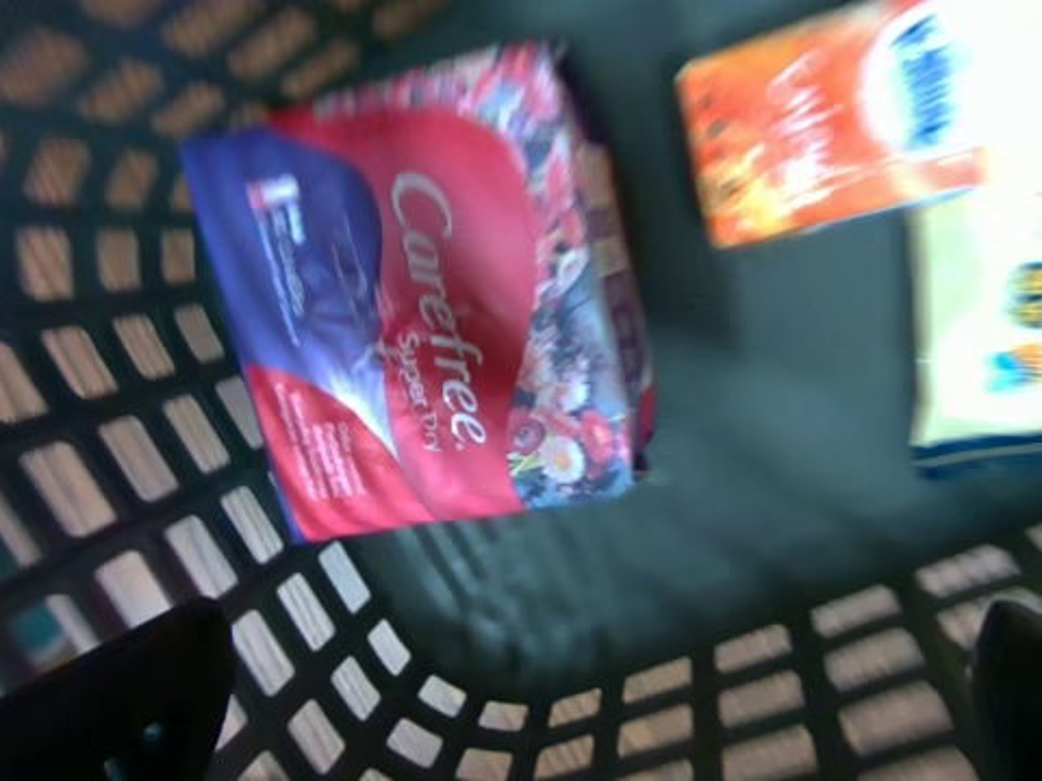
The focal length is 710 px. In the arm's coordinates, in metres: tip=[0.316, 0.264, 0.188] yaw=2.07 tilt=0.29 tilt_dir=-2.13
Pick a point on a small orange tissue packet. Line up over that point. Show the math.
Small orange tissue packet: pixel (830, 111)
Spot straight below the gripper: (646, 428)
Offset right in the picture ≈ 0.048 m
Offset up in the picture ≈ 0.091 m
Picture right, in the arm's axes = (cos(yaw), sin(yaw)) = (cos(2.07), sin(2.07)) = (-0.479, 0.878)
Picture up, in the arm's axes = (-sin(yaw), cos(yaw)) = (-0.878, -0.479)
Move = offset right × picture right + offset up × picture up = 0.048 × (-0.479, 0.878) + 0.091 × (-0.878, -0.479) = (-0.103, -0.001) m
Target = tip + move = (0.316, 0.264) + (-0.103, -0.001) = (0.213, 0.263) m
Distance to move = √((-0.103)² + (-0.001)²) = 0.103 m
Already lined up (within 0.02 m)? 0.103 ≥ 0.02, so no
